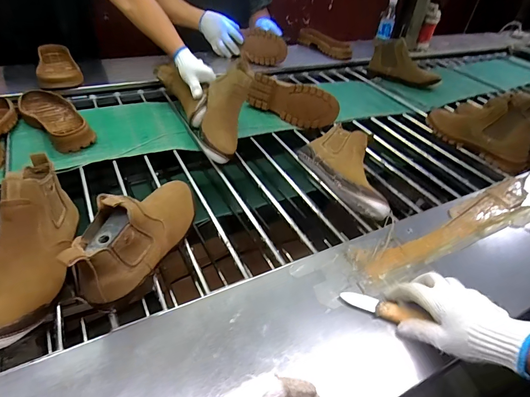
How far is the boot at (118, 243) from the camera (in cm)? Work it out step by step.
Edges: (183, 181), (86, 302)
Real size: about 24.6 cm
Apparent size = sqrt((183 - 86)^2 + (302 - 181)^2) = 155 px
Focal length: about 350 px
Distance = focal length * real size / apparent size = 350 * 24.6 / 155 = 55.5 cm
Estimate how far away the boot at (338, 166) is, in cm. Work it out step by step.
Edges: (314, 139), (390, 213)
Real size: about 24.2 cm
Apparent size = sqrt((390 - 314)^2 + (213 - 139)^2) = 106 px
Distance = focal length * real size / apparent size = 350 * 24.2 / 106 = 79.9 cm
